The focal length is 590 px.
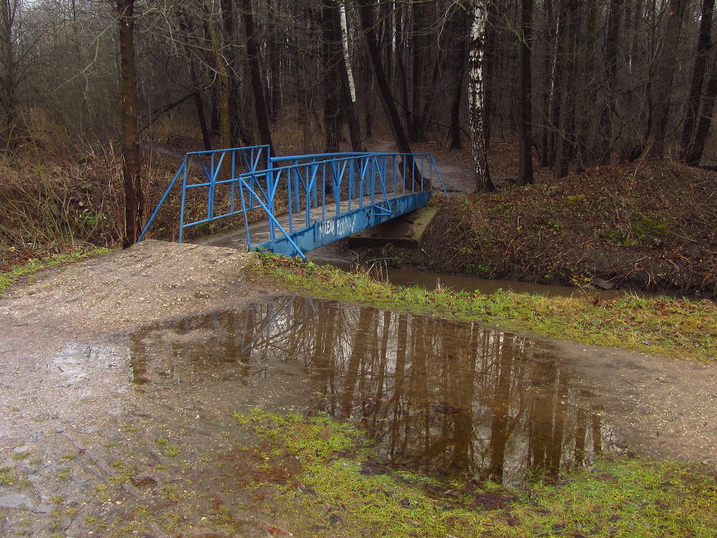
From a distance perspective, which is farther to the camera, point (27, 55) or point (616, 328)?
point (27, 55)

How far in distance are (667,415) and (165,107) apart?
19400 millimetres

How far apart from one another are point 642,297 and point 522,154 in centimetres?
651

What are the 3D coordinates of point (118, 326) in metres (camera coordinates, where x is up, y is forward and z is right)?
(-0.62, 6.25, -2.55)

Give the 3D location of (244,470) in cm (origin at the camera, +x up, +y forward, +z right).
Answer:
(-124, 359, -70)

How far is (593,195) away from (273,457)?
40.1 feet

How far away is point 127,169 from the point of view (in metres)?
8.88

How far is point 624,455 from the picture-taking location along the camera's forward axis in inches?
157

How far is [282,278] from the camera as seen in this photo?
328 inches

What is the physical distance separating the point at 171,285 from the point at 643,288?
9156mm

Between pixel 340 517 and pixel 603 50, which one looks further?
pixel 603 50

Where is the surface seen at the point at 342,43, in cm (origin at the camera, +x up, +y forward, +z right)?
(626, 1625, -45)

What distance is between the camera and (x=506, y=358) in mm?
5836

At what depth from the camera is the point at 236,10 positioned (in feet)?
51.8

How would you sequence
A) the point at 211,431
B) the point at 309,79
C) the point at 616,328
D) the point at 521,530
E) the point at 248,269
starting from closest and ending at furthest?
the point at 521,530, the point at 211,431, the point at 616,328, the point at 248,269, the point at 309,79

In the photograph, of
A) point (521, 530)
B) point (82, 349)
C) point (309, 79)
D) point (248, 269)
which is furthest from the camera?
point (309, 79)

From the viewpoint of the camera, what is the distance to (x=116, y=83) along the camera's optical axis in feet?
58.7

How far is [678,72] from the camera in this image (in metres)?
14.7

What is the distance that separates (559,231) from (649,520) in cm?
1068

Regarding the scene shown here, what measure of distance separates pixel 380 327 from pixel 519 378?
6.15ft

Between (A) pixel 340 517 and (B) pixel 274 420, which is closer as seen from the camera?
(A) pixel 340 517

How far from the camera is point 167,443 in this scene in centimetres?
388

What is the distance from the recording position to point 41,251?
9796 mm
